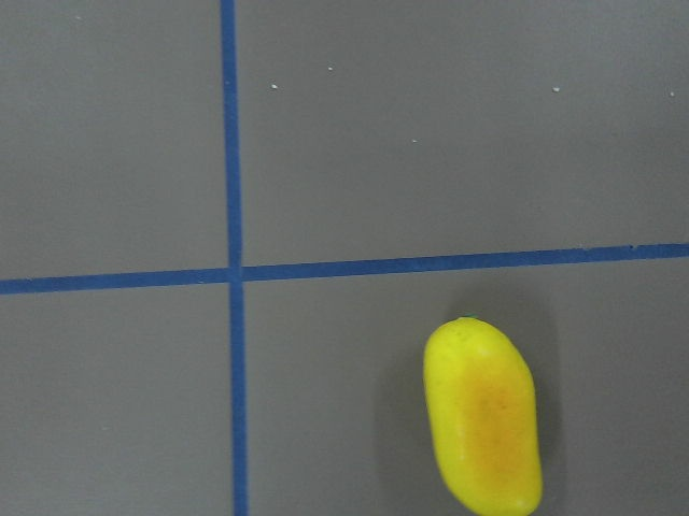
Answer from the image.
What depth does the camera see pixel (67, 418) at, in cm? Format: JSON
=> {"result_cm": 32.9}
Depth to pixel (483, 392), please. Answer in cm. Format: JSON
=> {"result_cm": 26.8}
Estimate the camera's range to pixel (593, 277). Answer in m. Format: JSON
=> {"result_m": 0.327}
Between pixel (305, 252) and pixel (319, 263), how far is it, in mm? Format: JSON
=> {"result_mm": 12}
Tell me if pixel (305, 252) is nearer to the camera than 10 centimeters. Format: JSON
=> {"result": false}
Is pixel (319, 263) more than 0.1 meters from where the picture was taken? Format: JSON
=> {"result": true}
